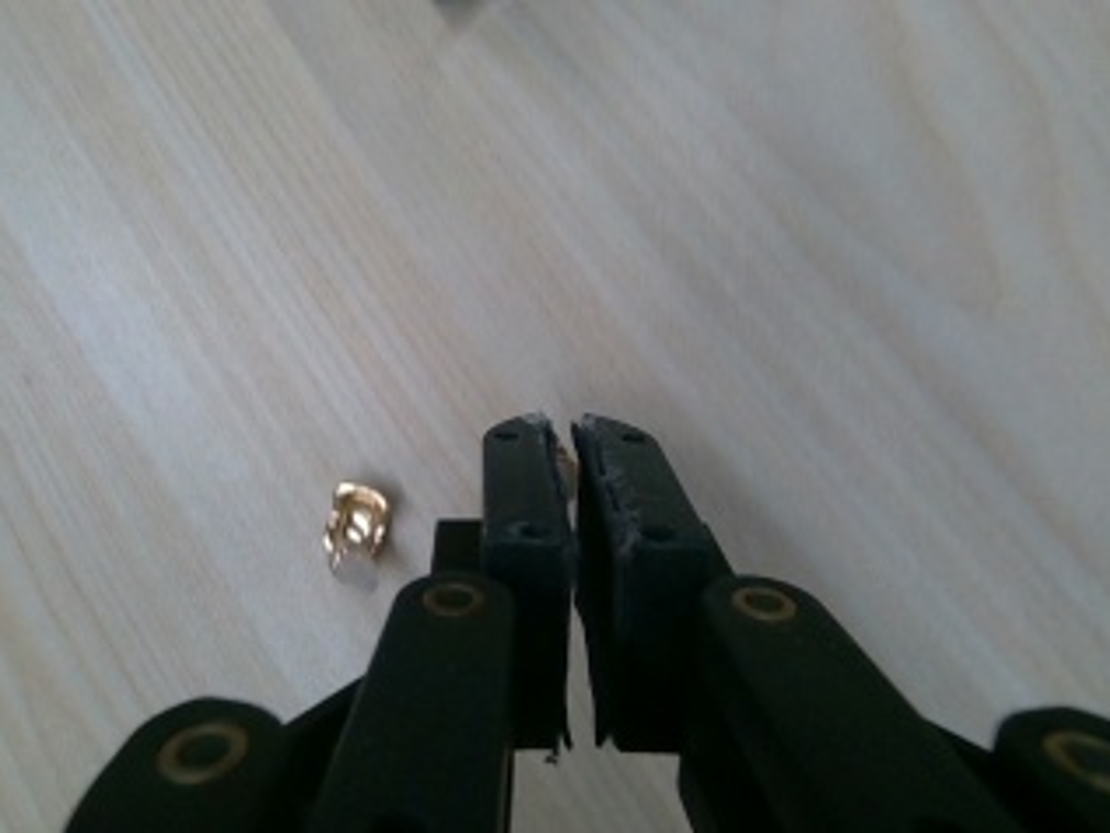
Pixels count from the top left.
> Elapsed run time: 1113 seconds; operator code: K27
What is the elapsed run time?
1113 seconds
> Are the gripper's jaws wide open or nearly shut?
Nearly shut
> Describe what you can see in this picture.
A black two-fingered gripper reaches in from the bottom over a pale surface. A small, shiny gold-coloured piece lies to the left of the fingers, and a bit of something brownish shows between the fingertips. A blurry grey object is just visible at the top edge.
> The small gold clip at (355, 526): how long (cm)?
~1.6 centimeters
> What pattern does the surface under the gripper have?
It has a pale wood-grain pattern with streaks running diagonally.
